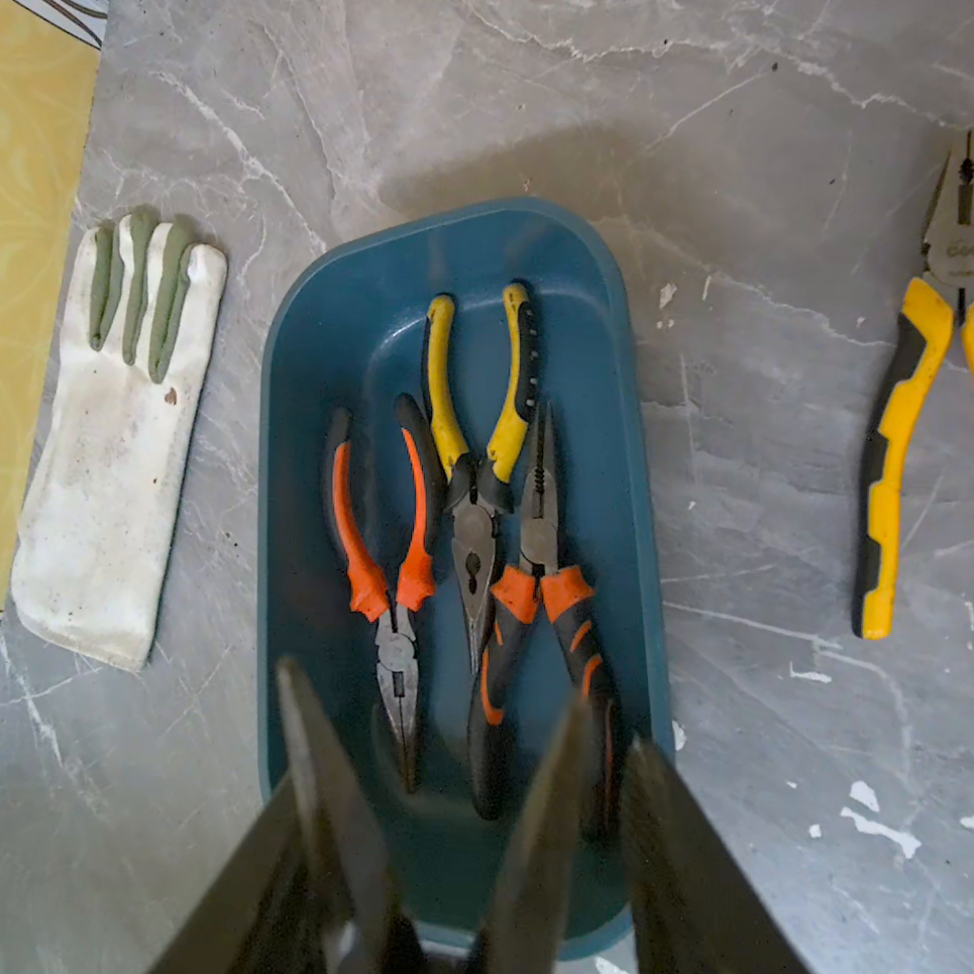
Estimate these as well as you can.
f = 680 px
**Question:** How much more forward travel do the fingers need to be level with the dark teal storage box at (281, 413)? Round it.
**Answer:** about 8 inches

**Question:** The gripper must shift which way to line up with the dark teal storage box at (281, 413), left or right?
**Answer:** left

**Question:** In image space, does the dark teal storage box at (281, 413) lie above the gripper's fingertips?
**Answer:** yes

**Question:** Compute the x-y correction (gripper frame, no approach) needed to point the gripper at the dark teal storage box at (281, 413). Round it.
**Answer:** 3 inches left / 2 inches down

